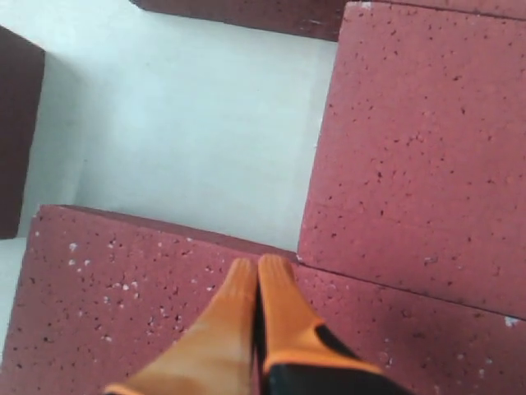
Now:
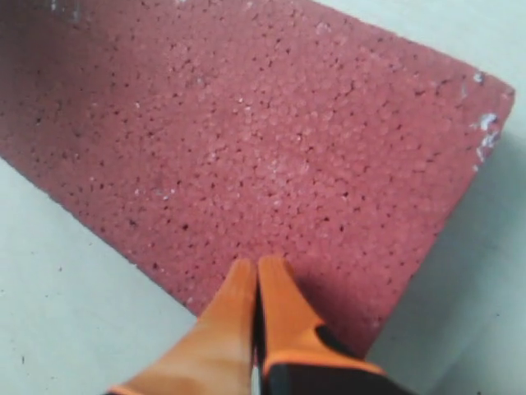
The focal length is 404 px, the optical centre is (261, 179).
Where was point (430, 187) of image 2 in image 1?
out of view
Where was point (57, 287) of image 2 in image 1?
out of view
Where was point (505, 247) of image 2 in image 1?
[81, 121]
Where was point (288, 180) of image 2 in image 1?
out of view
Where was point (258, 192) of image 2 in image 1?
out of view
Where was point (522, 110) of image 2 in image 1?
[65, 40]
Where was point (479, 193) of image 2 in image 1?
[59, 96]
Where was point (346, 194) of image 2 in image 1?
out of view
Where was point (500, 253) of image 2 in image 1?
[80, 126]
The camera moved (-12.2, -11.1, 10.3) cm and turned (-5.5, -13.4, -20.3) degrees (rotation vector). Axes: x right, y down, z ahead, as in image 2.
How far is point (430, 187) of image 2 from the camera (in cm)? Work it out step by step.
Match in image 1: out of view, so can't triangulate
Depth by eye ~ 11.8 cm
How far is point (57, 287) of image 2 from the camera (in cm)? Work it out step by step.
Match in image 1: out of view, so can't triangulate
Depth by eye ~ 23.3 cm
